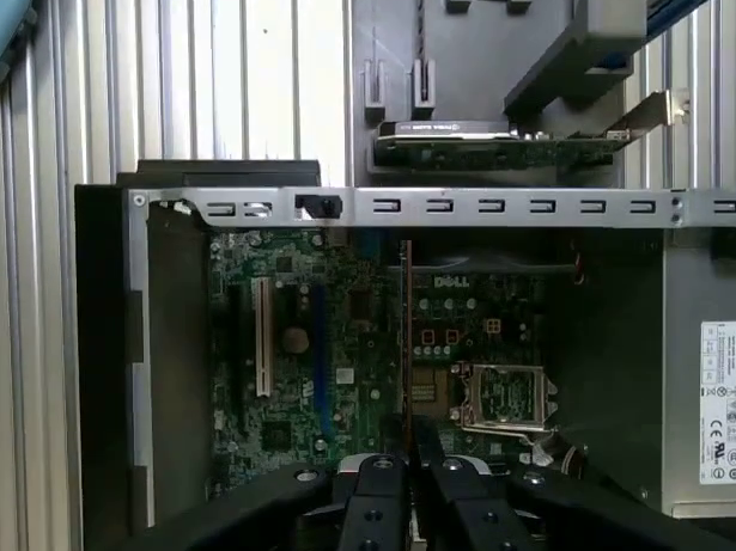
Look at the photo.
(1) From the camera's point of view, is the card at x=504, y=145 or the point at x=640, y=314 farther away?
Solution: the card at x=504, y=145
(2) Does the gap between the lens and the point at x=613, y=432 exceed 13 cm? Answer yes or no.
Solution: yes
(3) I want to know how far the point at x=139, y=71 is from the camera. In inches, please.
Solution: about 14.3 in
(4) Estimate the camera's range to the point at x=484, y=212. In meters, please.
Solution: about 0.200 m
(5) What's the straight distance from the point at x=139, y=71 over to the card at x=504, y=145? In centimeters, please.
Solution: about 27.8 cm
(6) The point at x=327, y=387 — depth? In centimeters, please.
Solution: about 35.9 cm
